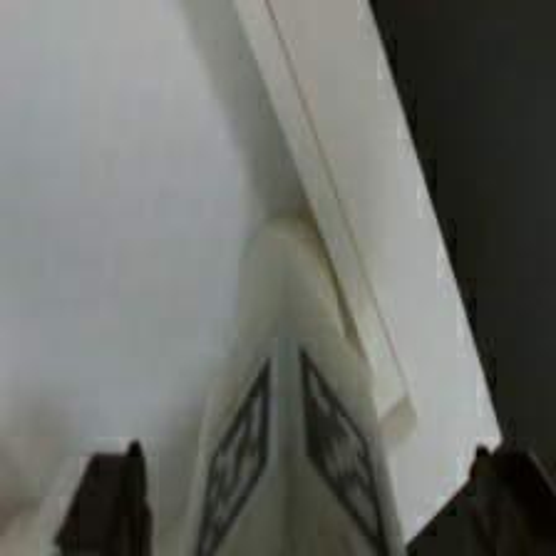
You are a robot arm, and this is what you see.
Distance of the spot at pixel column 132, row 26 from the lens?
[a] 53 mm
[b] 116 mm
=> [b] 116 mm
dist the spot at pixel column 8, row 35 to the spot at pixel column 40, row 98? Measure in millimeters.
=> 13 mm
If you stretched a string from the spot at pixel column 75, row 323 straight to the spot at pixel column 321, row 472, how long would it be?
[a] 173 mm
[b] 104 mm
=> [b] 104 mm
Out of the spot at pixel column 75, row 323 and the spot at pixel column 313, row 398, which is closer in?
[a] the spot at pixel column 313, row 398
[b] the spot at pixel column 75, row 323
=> [a] the spot at pixel column 313, row 398
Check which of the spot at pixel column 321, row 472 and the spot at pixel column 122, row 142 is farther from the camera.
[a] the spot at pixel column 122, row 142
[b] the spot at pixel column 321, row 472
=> [a] the spot at pixel column 122, row 142
